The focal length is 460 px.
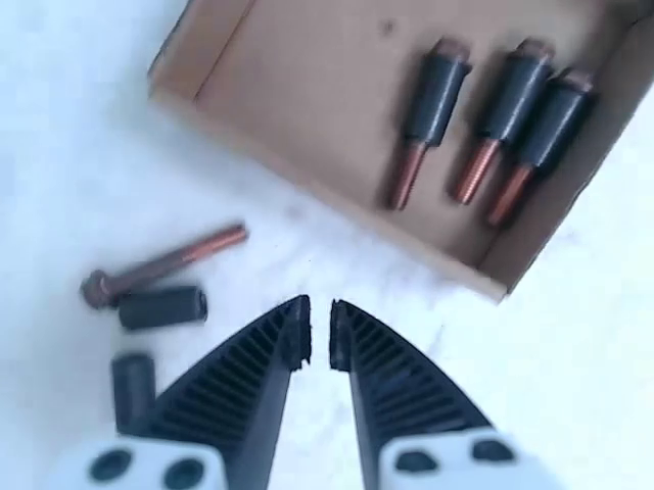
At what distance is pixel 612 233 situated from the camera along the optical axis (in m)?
0.21

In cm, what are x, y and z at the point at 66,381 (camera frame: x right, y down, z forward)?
(-12.4, 6.2, 21.1)

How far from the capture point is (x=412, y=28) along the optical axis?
0.671 ft

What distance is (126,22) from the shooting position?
20.4 cm

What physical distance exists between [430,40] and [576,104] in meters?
0.07

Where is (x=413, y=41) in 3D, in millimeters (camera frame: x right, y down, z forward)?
(33, -90, 205)

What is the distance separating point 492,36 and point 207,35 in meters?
0.12

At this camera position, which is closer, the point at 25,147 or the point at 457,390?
the point at 457,390

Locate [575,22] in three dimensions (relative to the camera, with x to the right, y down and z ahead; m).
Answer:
(0.105, -0.098, 0.204)

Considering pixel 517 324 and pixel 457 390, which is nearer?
pixel 457 390

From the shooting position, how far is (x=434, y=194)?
20.8cm

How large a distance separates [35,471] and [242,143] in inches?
7.21

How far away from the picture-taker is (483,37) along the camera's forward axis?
205 millimetres

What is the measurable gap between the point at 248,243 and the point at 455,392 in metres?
0.14

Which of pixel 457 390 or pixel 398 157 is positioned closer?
pixel 457 390

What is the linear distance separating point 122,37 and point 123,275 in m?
0.10

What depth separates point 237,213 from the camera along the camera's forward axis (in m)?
0.21

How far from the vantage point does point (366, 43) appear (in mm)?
204

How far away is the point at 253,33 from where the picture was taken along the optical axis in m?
0.20

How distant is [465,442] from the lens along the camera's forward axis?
0.254 feet
